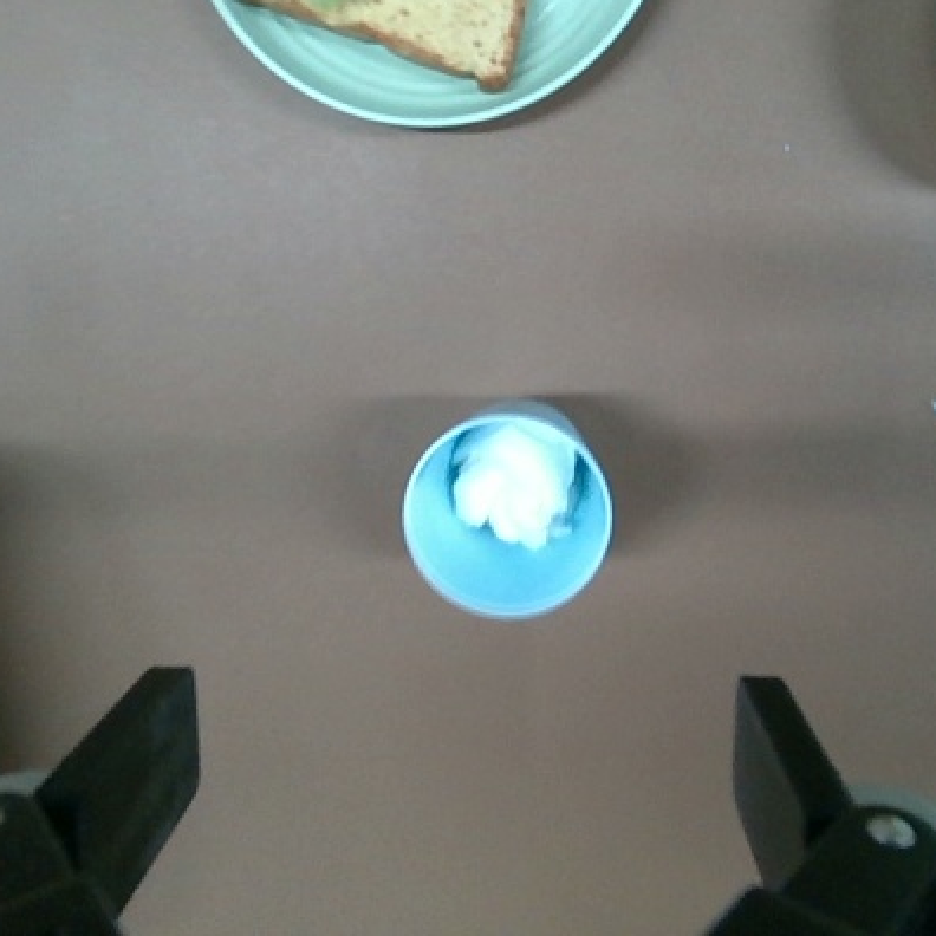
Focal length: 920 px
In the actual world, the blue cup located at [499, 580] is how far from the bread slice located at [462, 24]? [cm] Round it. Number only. 22
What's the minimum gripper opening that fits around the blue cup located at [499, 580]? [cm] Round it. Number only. 8
